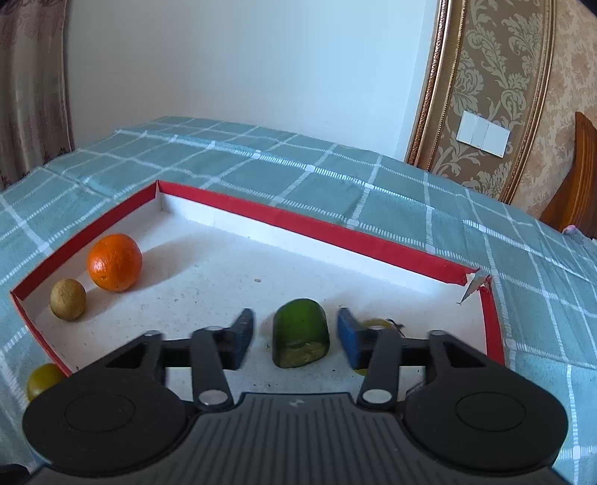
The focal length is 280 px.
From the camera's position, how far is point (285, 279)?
8.36 inches

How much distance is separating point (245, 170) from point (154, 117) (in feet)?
2.14

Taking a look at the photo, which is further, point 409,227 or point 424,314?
point 409,227

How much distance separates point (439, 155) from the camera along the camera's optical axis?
662mm

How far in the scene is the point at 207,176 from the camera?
345 millimetres

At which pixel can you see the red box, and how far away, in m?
[328, 227], 0.223 m

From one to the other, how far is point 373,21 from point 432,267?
0.71m

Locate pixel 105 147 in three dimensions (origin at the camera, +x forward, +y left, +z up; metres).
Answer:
(0.421, 0.369, 0.196)

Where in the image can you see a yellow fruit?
(375, 324)

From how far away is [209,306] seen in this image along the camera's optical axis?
18.4cm

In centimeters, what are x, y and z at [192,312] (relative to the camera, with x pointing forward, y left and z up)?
(17.7, 7.0, -4.3)

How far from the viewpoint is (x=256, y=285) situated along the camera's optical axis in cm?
20.5

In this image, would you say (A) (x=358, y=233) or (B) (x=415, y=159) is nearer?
(A) (x=358, y=233)

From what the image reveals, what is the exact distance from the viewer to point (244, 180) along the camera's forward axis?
13.76 inches

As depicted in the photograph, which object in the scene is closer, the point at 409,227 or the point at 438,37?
the point at 409,227

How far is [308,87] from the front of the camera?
0.68m

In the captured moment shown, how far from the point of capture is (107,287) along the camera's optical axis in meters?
0.16

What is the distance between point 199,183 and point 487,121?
2.432 feet

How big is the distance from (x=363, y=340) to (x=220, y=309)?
0.12 meters
